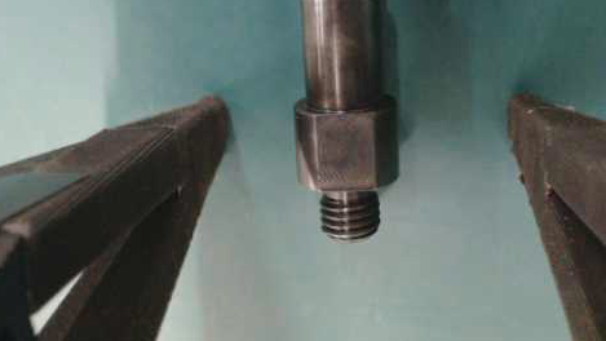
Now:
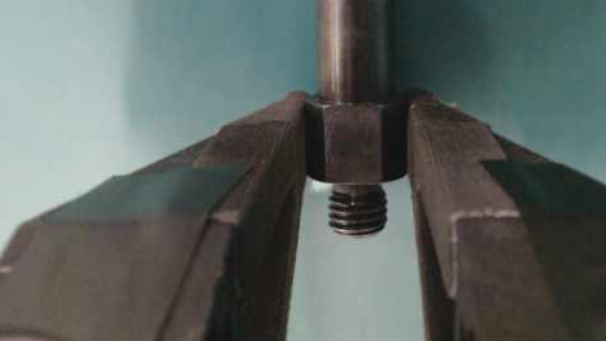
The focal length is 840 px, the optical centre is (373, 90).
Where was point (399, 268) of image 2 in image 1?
[390, 278]
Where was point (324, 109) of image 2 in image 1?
[314, 117]
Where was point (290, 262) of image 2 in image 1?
on the gripper
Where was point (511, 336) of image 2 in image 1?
on the gripper
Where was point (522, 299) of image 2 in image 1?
on the gripper
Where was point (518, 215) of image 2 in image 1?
on the gripper
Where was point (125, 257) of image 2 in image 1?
on the gripper
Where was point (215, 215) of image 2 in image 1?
on the gripper
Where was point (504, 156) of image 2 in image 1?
on the gripper
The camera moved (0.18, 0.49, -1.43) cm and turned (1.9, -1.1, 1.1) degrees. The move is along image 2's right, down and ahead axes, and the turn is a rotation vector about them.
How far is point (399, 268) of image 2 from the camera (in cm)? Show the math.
Same point in image 1: (390, 278)
Lens distortion: small
Without the rotation = (390, 278) rotated by (-1.9, 1.1, -1.1) degrees = (410, 307)
Disparity in y = 307 − 268 = 39 px
Pixels from centre = 307 − 90 = 217 px
Depth = (focal length × move down − pixels from centre × move ahead) ÷ disparity = (840 × 0.49 − 217 × (-1.43)) ÷ 39 = (411.6 − (-310.31)) ÷ 39 = 721.91 ÷ 39 = 18.5 cm
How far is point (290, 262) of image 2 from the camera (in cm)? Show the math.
Same point in image 1: it moves with the camera, so can't triangulate
Depth ≈ 13.0 cm
